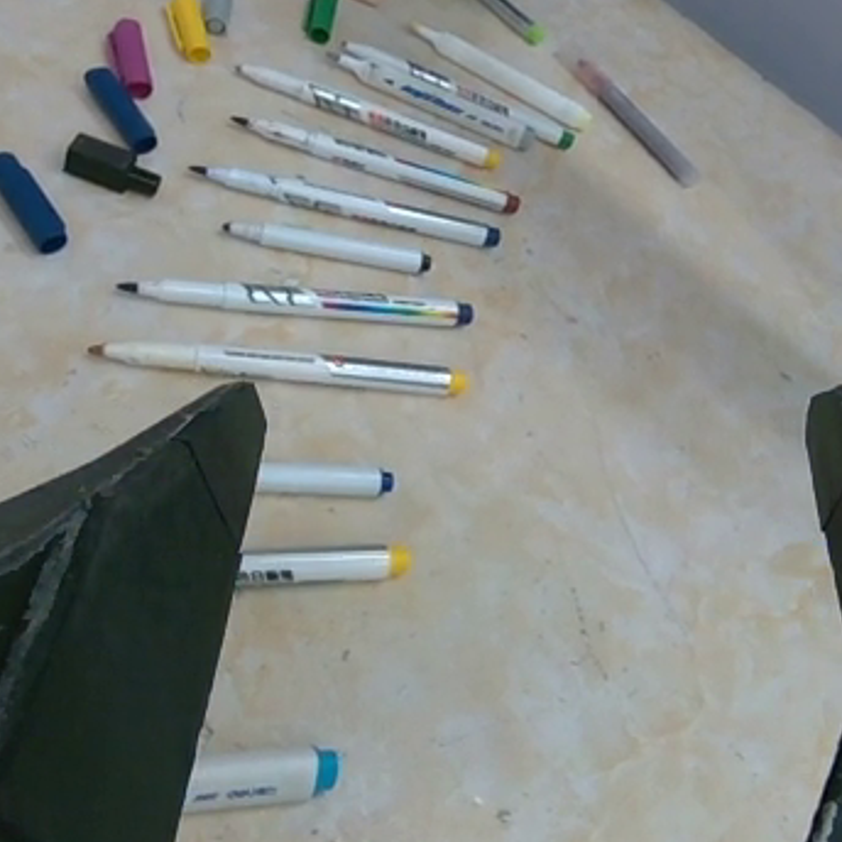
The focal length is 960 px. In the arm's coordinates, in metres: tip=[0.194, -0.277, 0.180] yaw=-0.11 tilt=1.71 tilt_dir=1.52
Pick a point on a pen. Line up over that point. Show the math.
Pen: pixel (228, 297)
Where the gripper would land: (296, 783)
Error right in the picture ≈ -0.057 m
Error up in the picture ≈ 0.157 m
Picture right, in the arm's axes = (cos(yaw), sin(yaw)) = (cos(-0.11), sin(-0.11)) = (0.994, -0.110)
Picture up, in the arm's axes = (-sin(yaw), cos(yaw)) = (0.110, 0.994)
Move = error right × picture right + error up × picture up = -0.057 × (0.994, -0.110) + 0.157 × (0.110, 0.994) = (-0.039, 0.162) m
Goal = tip + move = (0.194, -0.277) + (-0.039, 0.162) = (0.155, -0.115) m
Distance to move = √((-0.039)² + 0.162²) = 0.167 m
Lined up before the move (within 0.02 m)? 0.167 ≥ 0.02, so no
